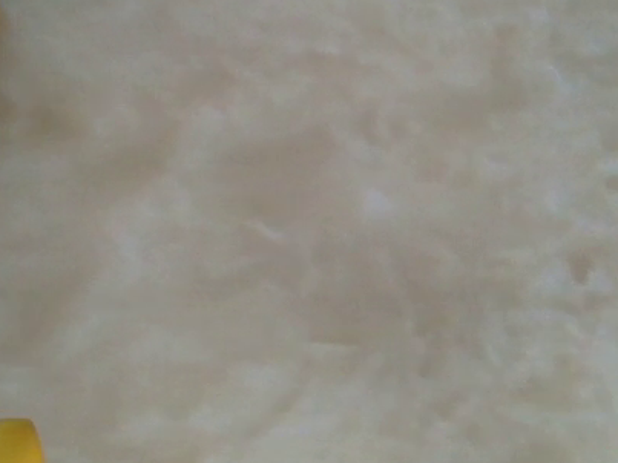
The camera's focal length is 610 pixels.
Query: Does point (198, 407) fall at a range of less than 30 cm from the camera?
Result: Yes.
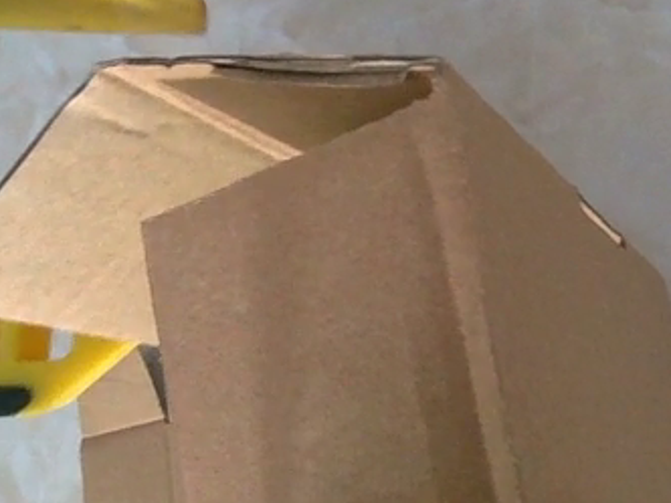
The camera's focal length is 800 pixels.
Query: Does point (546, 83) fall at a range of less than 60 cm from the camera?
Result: Yes.
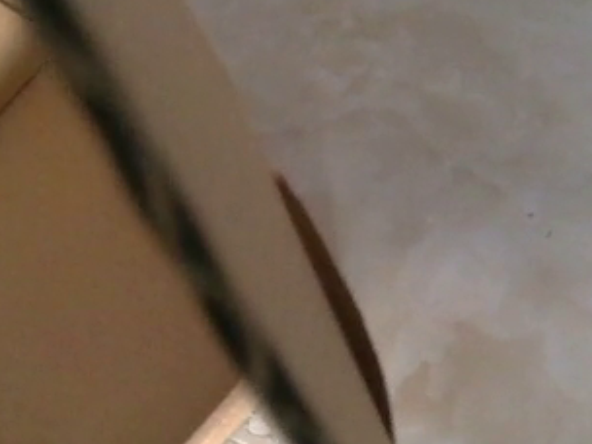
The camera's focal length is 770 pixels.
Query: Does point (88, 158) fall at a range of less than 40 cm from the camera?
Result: Yes.
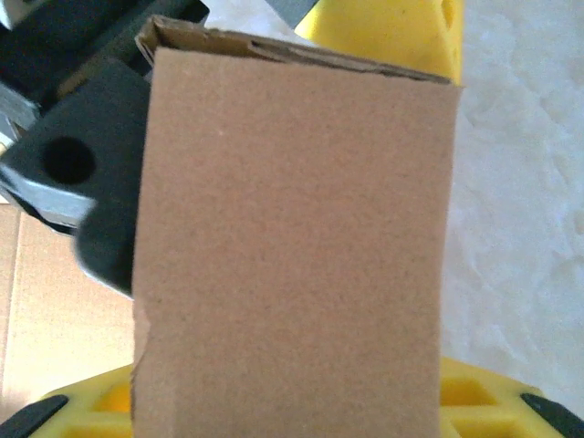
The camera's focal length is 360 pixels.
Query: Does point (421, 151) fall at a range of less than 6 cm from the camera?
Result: Yes.
